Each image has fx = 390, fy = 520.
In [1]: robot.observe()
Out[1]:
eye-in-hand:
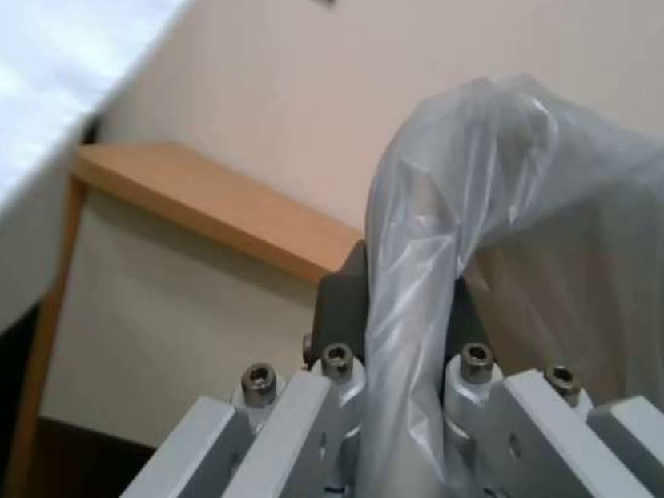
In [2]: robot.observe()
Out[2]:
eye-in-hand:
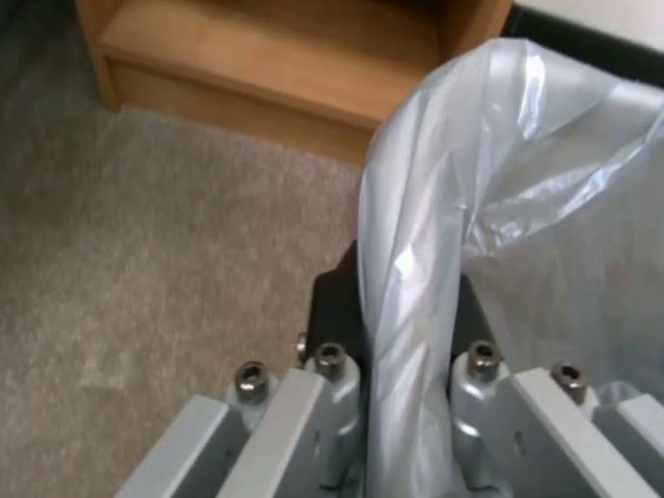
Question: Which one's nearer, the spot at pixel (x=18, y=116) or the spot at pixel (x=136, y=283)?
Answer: the spot at pixel (x=136, y=283)

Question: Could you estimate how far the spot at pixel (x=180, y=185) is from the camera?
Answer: about 41.8 centimeters

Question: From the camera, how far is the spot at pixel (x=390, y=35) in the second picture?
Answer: about 48.4 centimeters

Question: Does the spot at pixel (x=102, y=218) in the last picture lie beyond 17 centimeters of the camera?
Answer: yep

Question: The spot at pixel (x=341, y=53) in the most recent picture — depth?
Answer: about 45.4 centimeters

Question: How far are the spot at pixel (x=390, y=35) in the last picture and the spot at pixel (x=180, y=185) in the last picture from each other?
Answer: about 28.3 centimeters

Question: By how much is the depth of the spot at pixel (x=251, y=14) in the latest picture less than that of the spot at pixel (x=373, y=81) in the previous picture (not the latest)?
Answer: 16.5 centimeters

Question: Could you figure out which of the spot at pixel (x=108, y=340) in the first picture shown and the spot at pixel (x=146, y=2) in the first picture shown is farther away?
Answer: the spot at pixel (x=108, y=340) in the first picture shown

